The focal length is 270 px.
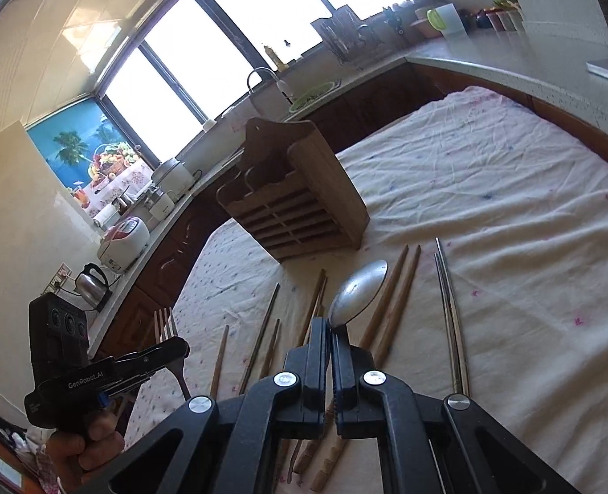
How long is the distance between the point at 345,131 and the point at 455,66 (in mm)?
790

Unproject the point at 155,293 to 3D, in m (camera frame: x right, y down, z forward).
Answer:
(-0.708, 0.216, 1.157)

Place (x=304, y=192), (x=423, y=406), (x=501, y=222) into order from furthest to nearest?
(x=304, y=192) > (x=501, y=222) > (x=423, y=406)

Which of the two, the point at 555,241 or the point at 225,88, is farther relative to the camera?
the point at 225,88

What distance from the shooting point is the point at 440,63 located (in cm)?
58.5

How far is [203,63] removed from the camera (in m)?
1.691

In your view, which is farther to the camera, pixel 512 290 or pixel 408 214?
pixel 408 214

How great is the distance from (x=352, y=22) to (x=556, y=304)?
1.663m

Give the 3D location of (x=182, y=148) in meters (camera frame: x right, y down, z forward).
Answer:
(-1.092, -0.877, 2.165)

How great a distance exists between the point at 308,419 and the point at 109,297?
1536 mm

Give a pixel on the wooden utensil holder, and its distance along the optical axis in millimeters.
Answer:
(301, 206), 300 millimeters

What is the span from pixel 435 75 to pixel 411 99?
38.3cm

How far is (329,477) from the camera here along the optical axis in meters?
0.145

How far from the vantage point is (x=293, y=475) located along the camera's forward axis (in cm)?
15.9

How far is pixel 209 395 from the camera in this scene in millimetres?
284

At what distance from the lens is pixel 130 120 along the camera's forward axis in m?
1.998

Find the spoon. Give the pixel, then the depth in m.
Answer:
(359, 293), 0.113 m

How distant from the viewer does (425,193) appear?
0.989 ft

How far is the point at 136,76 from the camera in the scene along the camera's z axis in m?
1.729
